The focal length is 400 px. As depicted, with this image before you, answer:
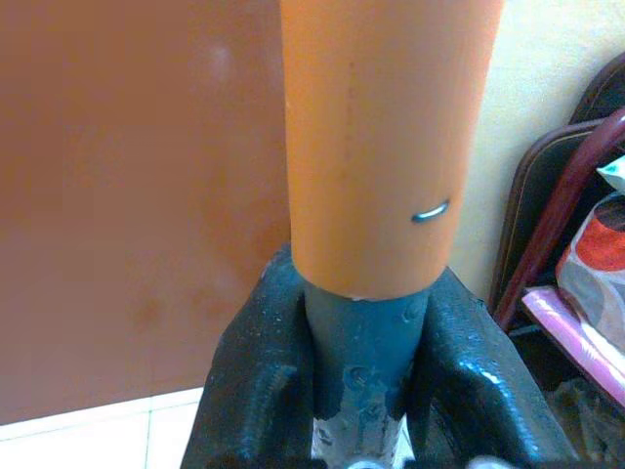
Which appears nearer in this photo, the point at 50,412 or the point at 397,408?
the point at 397,408

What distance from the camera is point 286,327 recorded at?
0.216ft

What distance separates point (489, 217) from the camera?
35.75 inches

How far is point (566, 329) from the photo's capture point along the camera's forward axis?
77.1cm

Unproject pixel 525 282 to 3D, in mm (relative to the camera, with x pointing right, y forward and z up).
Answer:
(445, 856, -103)

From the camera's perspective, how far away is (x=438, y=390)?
6.2cm

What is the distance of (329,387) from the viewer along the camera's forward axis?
0.071 metres

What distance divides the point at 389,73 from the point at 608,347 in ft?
2.880

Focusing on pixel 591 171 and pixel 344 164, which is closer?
pixel 344 164

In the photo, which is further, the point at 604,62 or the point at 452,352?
the point at 604,62

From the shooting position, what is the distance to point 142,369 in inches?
35.13

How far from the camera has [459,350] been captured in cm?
6.1

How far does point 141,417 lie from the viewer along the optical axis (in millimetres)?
905

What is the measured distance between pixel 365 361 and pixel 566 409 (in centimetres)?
106.8

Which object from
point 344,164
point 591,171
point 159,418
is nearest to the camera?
point 344,164

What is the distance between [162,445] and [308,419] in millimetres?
959

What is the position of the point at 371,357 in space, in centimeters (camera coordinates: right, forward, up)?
(0.9, 6.5, -2.0)

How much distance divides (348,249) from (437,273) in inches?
0.56

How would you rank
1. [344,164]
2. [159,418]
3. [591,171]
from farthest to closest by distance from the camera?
[159,418]
[591,171]
[344,164]

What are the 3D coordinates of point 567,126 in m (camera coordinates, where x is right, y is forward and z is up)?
(0.496, 0.791, 0.215)

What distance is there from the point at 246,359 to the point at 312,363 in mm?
13

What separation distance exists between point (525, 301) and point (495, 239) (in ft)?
0.559

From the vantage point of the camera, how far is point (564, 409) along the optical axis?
0.903 metres
